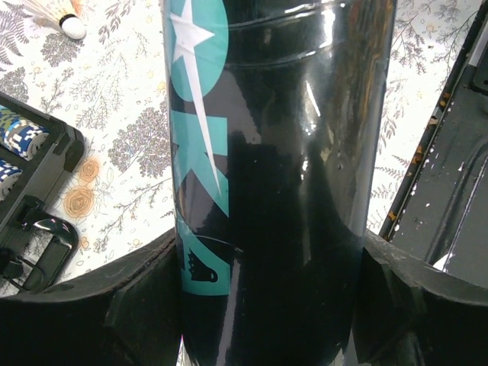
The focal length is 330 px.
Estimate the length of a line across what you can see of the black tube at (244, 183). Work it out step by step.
Real size ≈ 5.3 cm
Edge pixels: (174, 183), (370, 183)
Size in pixels = 370 - 174 = 196 px
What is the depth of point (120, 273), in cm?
8.2
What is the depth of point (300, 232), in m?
0.083
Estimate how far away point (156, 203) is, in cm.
38.9
